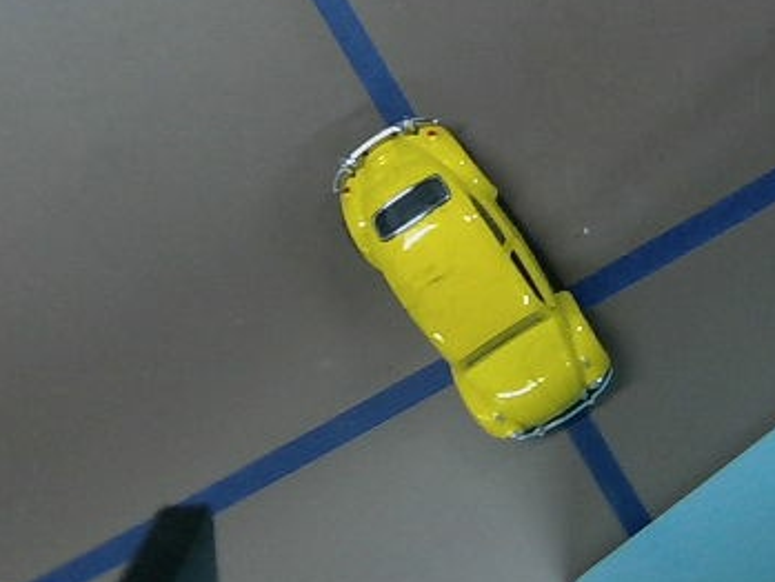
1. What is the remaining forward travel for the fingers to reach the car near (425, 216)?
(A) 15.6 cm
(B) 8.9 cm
(A) 15.6 cm
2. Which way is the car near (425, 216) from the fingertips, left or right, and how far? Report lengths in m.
left by 0.019 m
